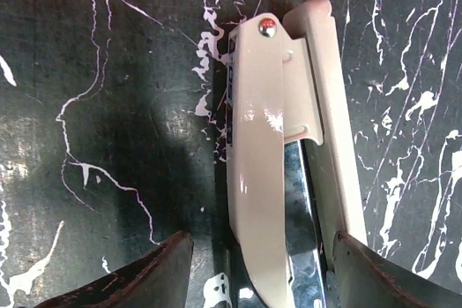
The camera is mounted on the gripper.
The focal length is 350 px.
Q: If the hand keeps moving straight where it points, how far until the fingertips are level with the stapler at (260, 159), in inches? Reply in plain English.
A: Along the gripper's pointing direction, the stapler at (260, 159) lies ahead of the fingertips by 0.3 in.
